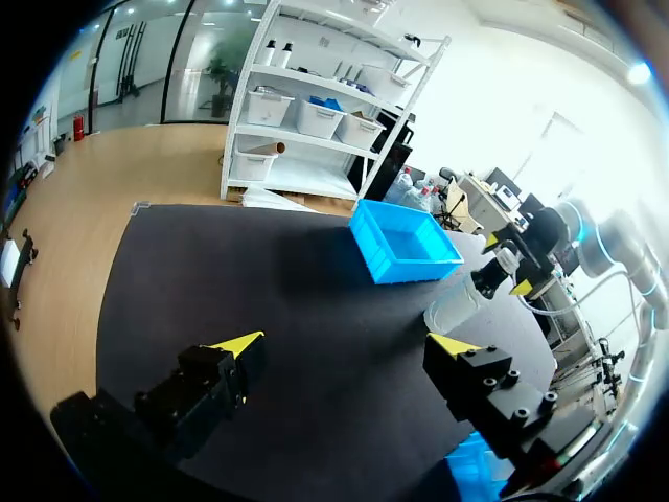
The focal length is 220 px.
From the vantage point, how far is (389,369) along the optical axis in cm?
29.7

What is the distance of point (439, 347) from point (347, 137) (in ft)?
4.953

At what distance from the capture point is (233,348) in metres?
0.079

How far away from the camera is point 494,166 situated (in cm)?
233.5

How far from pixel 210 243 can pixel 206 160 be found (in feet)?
5.642

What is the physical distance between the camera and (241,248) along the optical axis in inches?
13.35

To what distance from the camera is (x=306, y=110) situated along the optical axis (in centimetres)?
109.9

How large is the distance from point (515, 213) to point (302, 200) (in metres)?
2.477

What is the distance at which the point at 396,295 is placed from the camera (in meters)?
0.411

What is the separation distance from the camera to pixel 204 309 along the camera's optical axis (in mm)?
246

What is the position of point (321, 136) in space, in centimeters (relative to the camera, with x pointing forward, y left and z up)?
(126.5, 14.6, 76.2)

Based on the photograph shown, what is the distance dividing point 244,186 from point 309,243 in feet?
3.946

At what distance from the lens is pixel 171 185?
1.182m

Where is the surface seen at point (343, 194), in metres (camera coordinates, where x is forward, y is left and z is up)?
(1.692, 0.006, 0.482)

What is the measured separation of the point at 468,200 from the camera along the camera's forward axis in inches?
95.42

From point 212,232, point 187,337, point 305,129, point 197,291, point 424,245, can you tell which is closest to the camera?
point 187,337

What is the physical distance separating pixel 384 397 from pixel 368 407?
2.9 centimetres

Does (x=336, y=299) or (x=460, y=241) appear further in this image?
(x=460, y=241)

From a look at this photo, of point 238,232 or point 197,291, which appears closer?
point 197,291

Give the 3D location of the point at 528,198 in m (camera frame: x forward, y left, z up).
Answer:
(1.908, -2.235, 0.692)

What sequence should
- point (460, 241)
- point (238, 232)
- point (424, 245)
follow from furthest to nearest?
1. point (460, 241)
2. point (424, 245)
3. point (238, 232)

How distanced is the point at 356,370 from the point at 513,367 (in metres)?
0.458

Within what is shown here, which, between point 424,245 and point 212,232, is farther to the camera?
point 424,245
